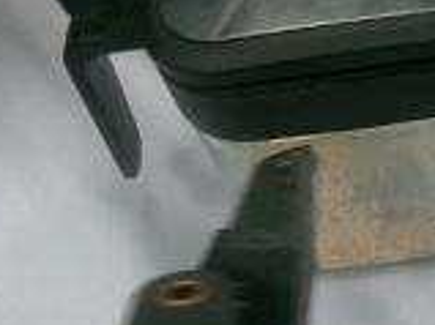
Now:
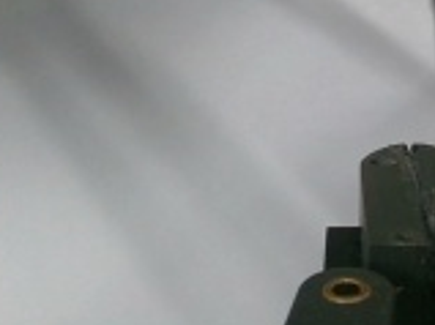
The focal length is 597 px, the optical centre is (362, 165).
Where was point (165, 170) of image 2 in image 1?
[7, 187]
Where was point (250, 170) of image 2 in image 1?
[82, 190]
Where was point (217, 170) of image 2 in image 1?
[53, 189]
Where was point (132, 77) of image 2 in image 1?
out of view
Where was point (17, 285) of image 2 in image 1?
out of view
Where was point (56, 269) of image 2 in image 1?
out of view
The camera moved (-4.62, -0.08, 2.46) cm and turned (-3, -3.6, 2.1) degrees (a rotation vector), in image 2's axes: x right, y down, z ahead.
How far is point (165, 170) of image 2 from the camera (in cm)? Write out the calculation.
Match in image 1: (7, 187)
Lens distortion: small
With the camera's turn undone = (7, 187) rotated by (3, 3.6, -2.1) degrees = (57, 167)
Shift in x = 57 - 165 = -108 px
Pixels from centre = 57 - 362 = -305 px
Depth = (focal length * move right - pixels from centre * move ahead) / shift = (597 * (-4.62) - (-305) * 2.46) / (-108) = (-2758.14 - (-750.3)) / (-108) = -2007.84 / (-108) = 18.6 cm
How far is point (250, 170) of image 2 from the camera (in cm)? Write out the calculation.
Match in image 1: (82, 190)
Lens distortion: small
With the camera's turn undone = (82, 190) rotated by (3, 3.6, -2.1) degrees = (127, 168)
Shift in x = 127 - 250 = -123 px
Pixels from centre = 127 - 362 = -235 px
Depth = (focal length * move right - pixels from centre * move ahead) / shift = (597 * (-4.62) - (-235) * 2.46) / (-123) = (-2758.14 - (-578.1)) / (-123) = -2180.04 / (-123) = 17.7 cm
